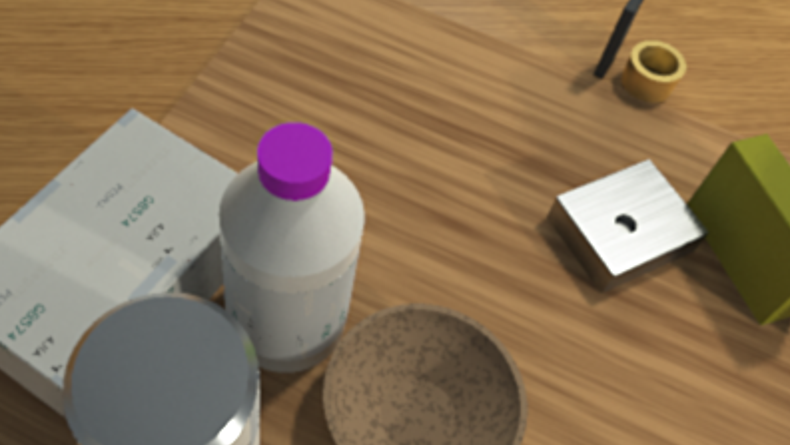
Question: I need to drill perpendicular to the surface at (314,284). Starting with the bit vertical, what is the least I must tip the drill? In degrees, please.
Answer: 89

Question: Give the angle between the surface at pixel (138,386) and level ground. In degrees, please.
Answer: 0

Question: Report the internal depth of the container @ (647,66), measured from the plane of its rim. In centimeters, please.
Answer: 2

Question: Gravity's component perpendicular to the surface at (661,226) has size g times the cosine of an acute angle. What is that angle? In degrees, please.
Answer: 0

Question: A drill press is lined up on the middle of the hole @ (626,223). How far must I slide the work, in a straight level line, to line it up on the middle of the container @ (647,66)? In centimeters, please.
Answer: 14

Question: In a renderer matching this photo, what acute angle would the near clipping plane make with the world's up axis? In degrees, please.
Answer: 57

